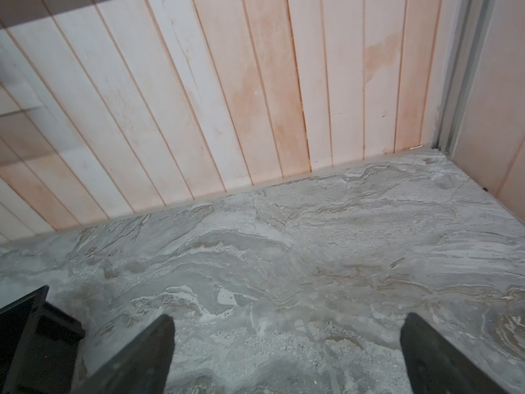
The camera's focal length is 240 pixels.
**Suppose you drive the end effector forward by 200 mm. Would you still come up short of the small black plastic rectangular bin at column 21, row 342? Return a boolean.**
False

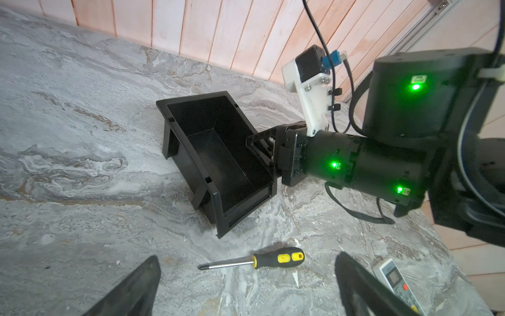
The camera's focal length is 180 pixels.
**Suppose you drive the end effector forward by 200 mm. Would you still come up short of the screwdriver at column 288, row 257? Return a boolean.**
False

